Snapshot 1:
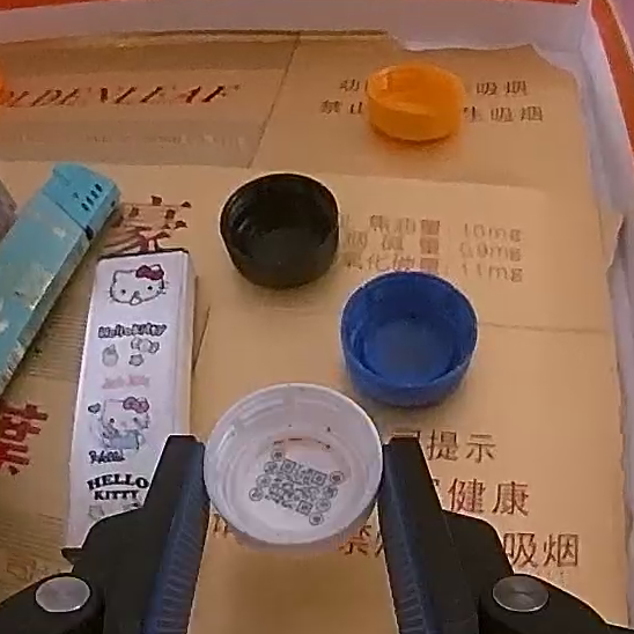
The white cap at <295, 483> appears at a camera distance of 11.9 centimetres.
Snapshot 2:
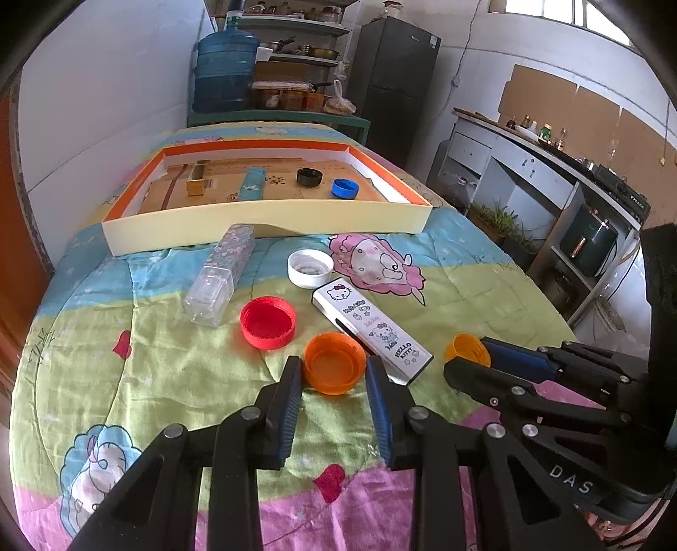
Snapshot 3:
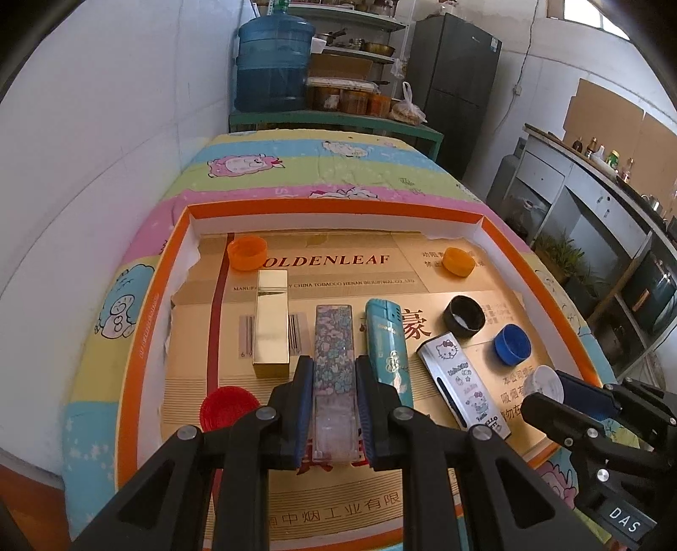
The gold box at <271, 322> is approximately 1.8 centimetres in width.
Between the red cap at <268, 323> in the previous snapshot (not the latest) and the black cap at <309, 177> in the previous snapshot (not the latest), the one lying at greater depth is the black cap.
